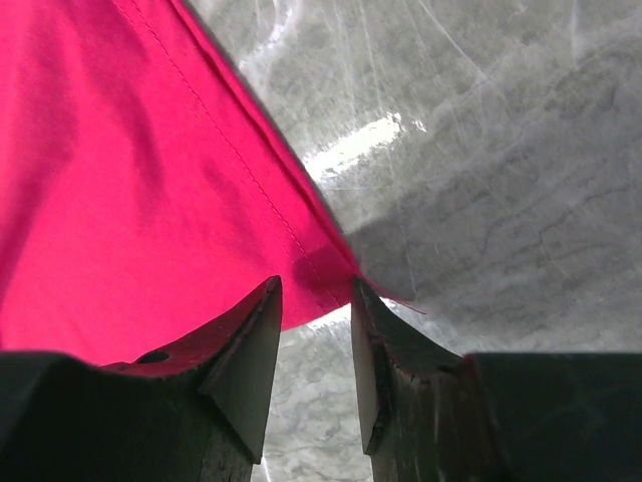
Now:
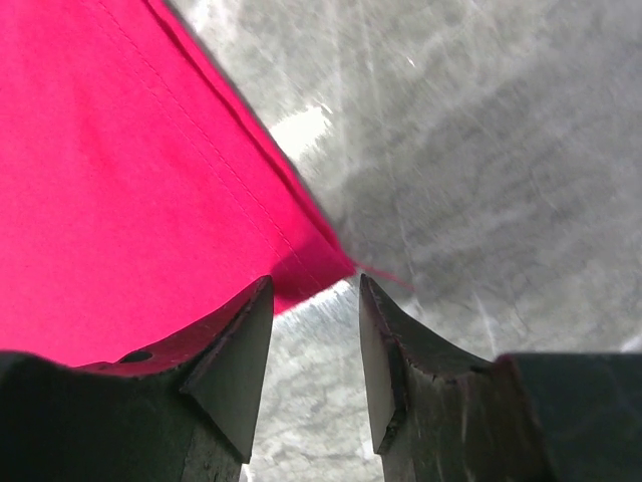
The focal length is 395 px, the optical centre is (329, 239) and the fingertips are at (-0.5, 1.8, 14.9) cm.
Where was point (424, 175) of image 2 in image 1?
[434, 231]
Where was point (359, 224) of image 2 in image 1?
[371, 270]
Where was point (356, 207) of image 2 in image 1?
[369, 254]
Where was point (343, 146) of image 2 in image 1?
[358, 197]
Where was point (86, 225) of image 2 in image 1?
[131, 233]
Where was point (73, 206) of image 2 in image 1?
[122, 215]
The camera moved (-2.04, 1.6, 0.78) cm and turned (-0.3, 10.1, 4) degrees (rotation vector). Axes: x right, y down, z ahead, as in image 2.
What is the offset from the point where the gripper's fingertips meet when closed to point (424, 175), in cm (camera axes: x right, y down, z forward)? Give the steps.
Match in image 1: (434, 231)
Lens distortion: small
Corrected for the turn = (434, 231) rotated by (0.3, -10.1, -4) degrees = (361, 224)
Shift in x = 361 - 424 = -63 px
Pixels from centre = 361 - 329 = 32 px
Depth = (focal length * move right - pixels from centre * move ahead) / shift = (395 * (-2.04) - 32 * 0.78) / (-63) = (-805.8 - 24.96) / (-63) = -830.76 / (-63) = 13.2 cm
Right of the camera = (x - centre x) * depth / focal length = (424 - 329) * 13.2 / 395 = 3.2 cm
Down from the camera = (y - centre y) * depth / focal length = (175 - 239) * 13.2 / 395 = -2.1 cm
Offset = (right, down, depth) - fingertips = (3.2, -2.1, 13.2) - (-0.5, 1.8, 14.9) = (3.7, -3.9, -1.7) cm
Would closing now pinch that exact spot? no
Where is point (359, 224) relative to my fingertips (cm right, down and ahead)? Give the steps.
Match in image 1: (371, 270)
Lens distortion: small
Corrected for the turn = (371, 270) rotated by (0.3, -10.1, -4) degrees = (303, 267)
Shift in x = 303 - 359 = -56 px
Pixels from centre = 303 - 329 = -26 px
Depth = (focal length * move right - pixels from centre * move ahead) / shift = (395 * (-2.04) - (-26) * 0.78) / (-56) = (-805.8 - (-20.28)) / (-56) = -785.52 / (-56) = 14.0 cm
Right of the camera = (x - centre x) * depth / focal length = (359 - 329) * 14.0 / 395 = 1.1 cm
Down from the camera = (y - centre y) * depth / focal length = (224 - 239) * 14.0 / 395 = -0.5 cm
Offset = (right, down, depth) - fingertips = (1.1, -0.5, 14.0) - (-0.5, 1.8, 14.9) = (1.6, -2.3, -0.9) cm
Would closing now pinch that exact spot? no
